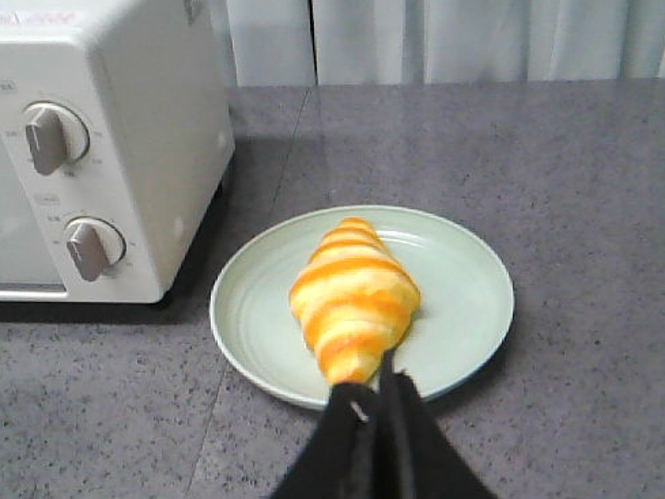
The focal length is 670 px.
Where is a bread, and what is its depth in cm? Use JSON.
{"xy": [355, 298], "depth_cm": 40.5}
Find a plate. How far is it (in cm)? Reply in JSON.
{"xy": [461, 324], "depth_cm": 43.8}
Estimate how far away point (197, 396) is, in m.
0.408
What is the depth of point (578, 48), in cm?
72.6
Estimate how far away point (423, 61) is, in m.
0.755
